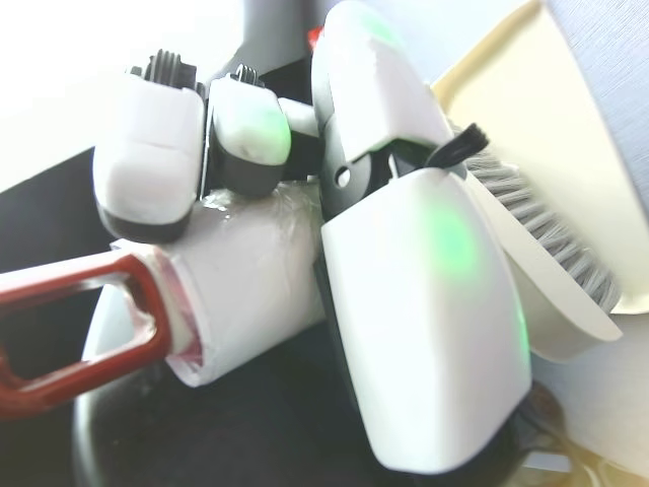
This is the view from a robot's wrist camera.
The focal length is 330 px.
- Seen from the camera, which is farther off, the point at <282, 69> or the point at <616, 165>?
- the point at <282, 69>
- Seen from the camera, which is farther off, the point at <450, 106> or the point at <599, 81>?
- the point at <450, 106>
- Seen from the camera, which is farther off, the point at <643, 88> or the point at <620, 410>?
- the point at <620, 410>
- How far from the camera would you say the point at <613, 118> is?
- 148 mm
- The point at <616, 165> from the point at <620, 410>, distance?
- 212 mm
